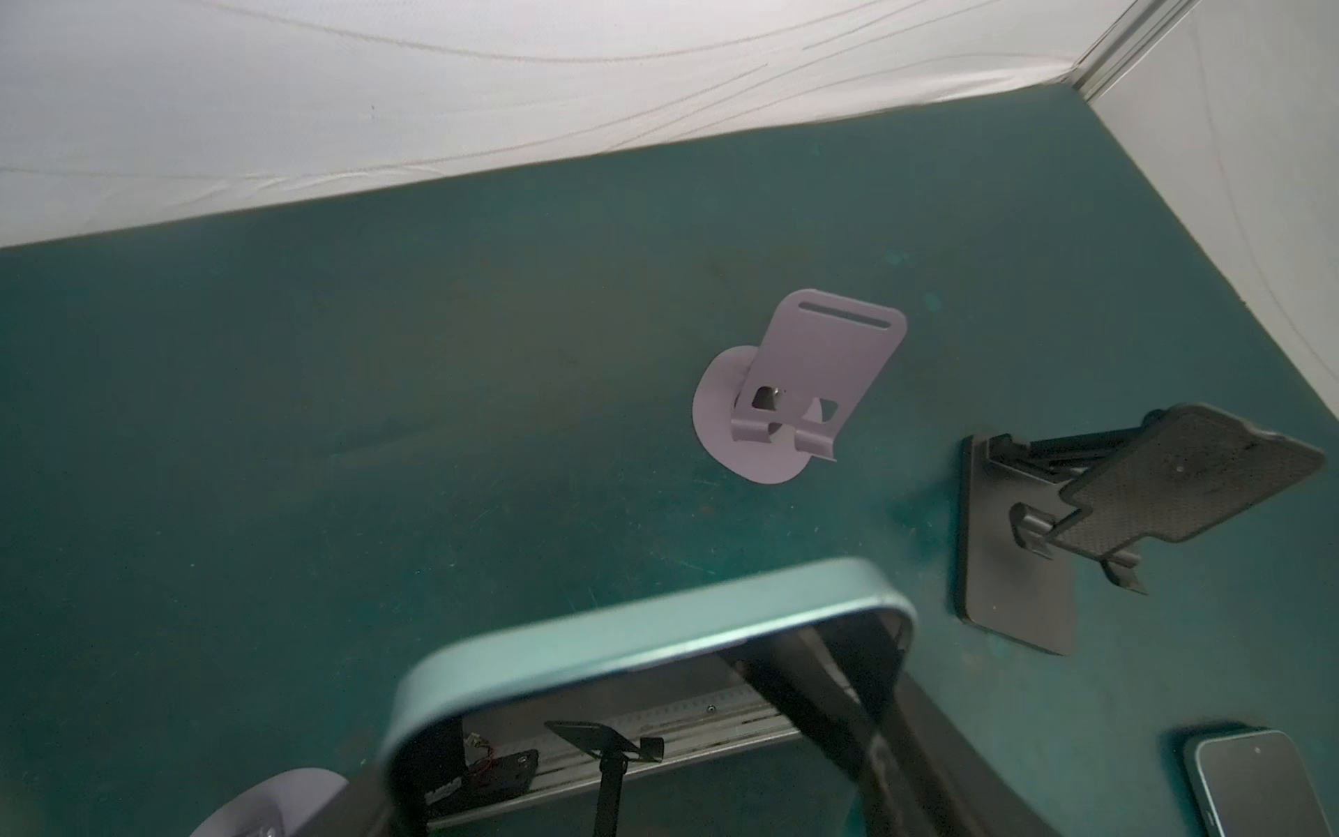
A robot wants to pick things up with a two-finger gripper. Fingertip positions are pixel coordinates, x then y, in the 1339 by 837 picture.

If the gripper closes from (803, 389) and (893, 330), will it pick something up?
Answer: No

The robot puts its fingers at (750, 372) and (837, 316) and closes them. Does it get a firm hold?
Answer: No

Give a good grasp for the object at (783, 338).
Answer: [[739, 321], [898, 375]]

